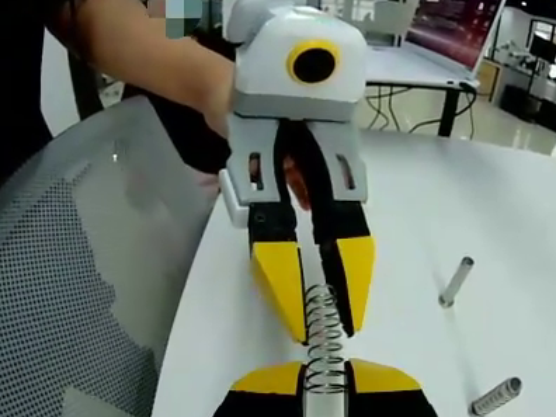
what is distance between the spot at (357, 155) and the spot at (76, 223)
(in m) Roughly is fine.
0.23 metres
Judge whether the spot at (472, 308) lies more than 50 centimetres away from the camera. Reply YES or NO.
NO
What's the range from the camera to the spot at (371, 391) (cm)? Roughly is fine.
8 centimetres
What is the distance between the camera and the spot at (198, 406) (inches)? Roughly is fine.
7 inches
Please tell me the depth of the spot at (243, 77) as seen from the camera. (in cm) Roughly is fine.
15 centimetres
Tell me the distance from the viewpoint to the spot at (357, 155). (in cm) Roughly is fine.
17 centimetres
